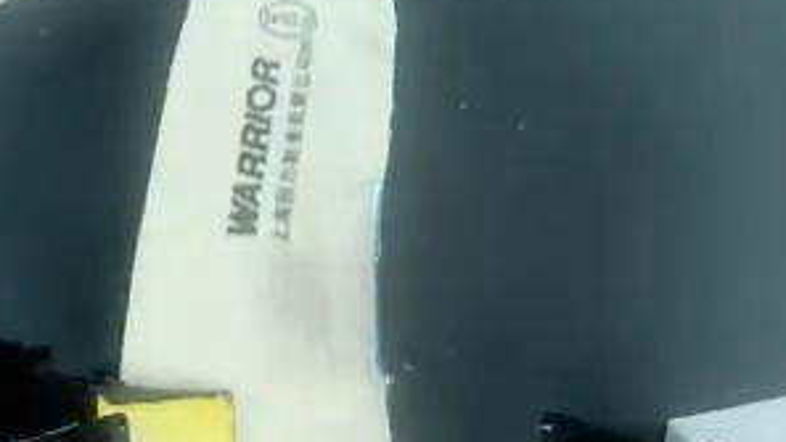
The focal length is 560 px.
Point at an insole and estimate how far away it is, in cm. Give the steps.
Position in the image: (276, 244)
Endpoints: (128, 311), (377, 312)
Size in the image = √((377 - 128)² + (312 - 311)²) = 249 px
Physical size ≈ 7.1 cm
Depth = focal length × physical size / size in the image = 560 × 7.1 / 249 = 16.0 cm
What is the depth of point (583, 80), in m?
0.32
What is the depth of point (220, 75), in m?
0.16
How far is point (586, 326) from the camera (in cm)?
33.5
